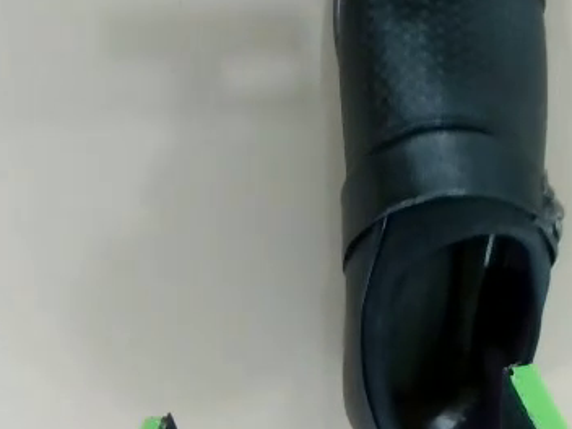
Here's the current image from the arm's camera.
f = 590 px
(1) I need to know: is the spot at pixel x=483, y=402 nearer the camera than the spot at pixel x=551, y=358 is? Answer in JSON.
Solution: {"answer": true}
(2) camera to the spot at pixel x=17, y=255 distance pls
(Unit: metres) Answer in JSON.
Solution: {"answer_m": 0.263}
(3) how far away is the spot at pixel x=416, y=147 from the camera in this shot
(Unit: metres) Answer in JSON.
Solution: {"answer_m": 0.173}
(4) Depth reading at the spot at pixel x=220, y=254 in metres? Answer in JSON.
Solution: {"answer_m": 0.267}
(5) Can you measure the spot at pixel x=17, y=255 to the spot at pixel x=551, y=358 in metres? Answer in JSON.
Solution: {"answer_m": 0.283}
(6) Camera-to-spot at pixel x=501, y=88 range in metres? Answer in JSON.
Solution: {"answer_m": 0.186}
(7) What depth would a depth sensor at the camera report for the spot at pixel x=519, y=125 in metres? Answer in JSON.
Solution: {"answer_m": 0.188}
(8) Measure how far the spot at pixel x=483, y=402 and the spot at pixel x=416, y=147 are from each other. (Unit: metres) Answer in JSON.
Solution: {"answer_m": 0.103}
